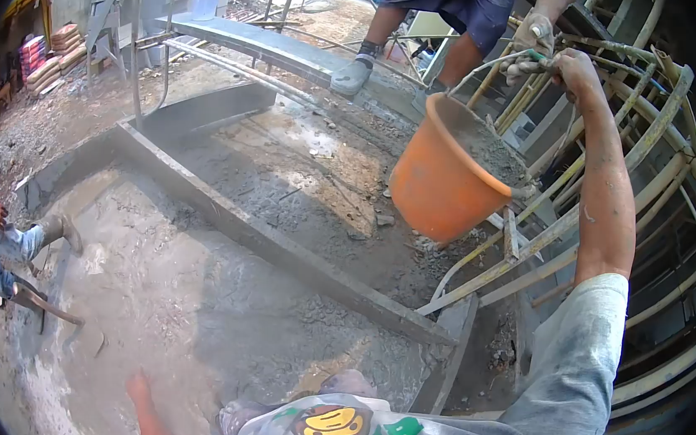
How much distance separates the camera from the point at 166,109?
115.3 centimetres

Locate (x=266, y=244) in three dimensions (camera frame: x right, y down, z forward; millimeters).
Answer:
(-353, 118, 1085)

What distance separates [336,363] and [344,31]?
458.3 centimetres

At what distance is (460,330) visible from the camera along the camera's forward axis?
1.13m

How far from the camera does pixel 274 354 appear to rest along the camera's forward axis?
100.5 centimetres

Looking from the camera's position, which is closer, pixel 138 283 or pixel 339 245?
pixel 138 283

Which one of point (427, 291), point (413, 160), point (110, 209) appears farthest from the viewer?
point (427, 291)

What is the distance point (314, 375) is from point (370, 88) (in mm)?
1185

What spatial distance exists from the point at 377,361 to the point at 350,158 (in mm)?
1449

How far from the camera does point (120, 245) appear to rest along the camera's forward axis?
0.93 metres

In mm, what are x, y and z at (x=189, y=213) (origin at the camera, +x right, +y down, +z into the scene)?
(-851, -23, 1201)

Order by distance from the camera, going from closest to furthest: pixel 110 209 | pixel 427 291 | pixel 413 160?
pixel 413 160, pixel 110 209, pixel 427 291

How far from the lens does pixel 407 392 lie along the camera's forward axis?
3.284 ft

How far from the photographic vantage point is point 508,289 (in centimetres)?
108.3

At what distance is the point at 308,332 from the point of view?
1.12m

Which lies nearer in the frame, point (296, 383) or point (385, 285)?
point (296, 383)

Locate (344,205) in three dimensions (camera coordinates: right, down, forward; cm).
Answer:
(-2.4, -7.6, 170.1)

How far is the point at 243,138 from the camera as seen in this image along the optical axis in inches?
66.71

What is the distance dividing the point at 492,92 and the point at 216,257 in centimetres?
245.5

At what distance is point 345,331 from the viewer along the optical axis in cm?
114.3

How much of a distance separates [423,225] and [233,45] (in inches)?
38.21

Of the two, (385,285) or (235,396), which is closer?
(235,396)

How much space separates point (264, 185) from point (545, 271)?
1.63 metres
